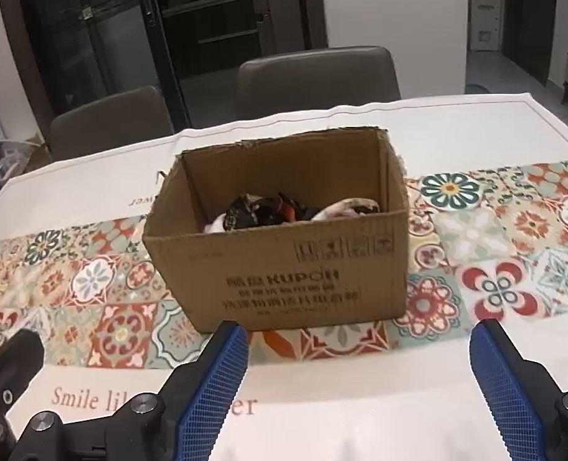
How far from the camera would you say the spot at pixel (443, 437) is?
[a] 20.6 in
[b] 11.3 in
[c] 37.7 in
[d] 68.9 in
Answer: [b]
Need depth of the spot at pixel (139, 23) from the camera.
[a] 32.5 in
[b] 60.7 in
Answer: [b]
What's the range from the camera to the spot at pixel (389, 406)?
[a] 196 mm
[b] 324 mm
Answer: [b]
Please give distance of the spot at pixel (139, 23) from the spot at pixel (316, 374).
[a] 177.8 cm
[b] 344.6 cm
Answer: [a]
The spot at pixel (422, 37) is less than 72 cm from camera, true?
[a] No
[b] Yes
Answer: [a]
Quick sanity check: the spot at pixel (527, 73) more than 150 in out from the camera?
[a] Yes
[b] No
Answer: [b]
